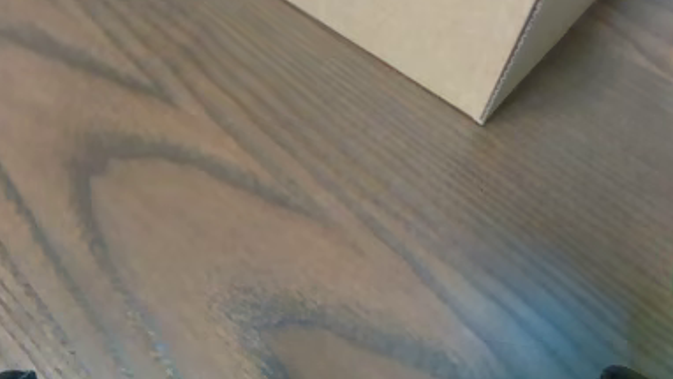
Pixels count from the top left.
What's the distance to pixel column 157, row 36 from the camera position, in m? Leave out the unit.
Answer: 0.269
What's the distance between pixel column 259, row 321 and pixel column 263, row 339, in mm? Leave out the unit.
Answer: 7
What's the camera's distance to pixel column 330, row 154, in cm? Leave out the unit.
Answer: 24.2
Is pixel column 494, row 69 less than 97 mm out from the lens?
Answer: no
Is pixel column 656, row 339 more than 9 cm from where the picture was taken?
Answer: yes
